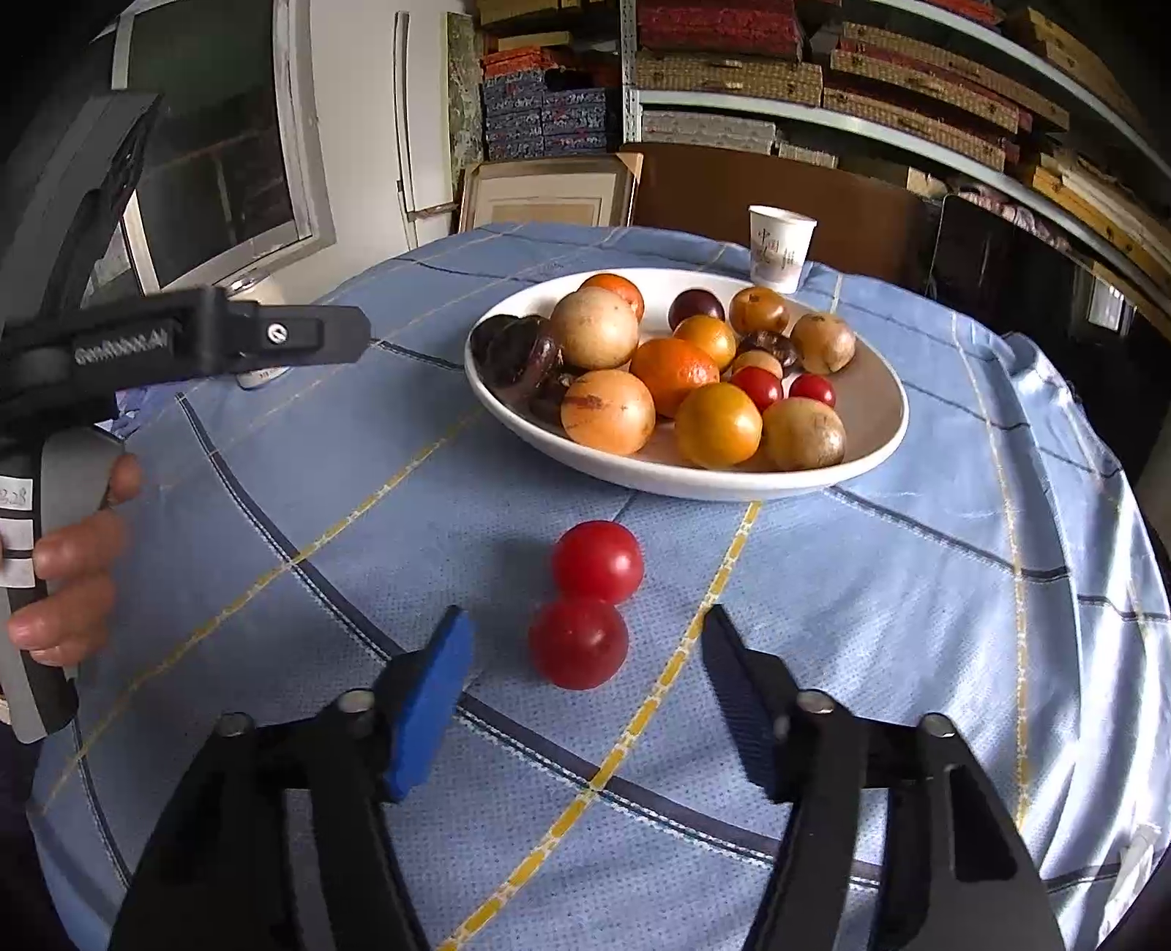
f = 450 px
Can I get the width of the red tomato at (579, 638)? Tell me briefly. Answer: About 29 millimeters across.
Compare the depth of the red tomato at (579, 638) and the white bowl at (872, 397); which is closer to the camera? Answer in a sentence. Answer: The red tomato is the nearer one.
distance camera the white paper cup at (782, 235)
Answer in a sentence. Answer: The camera is 362 millimeters from the white paper cup at (782, 235).
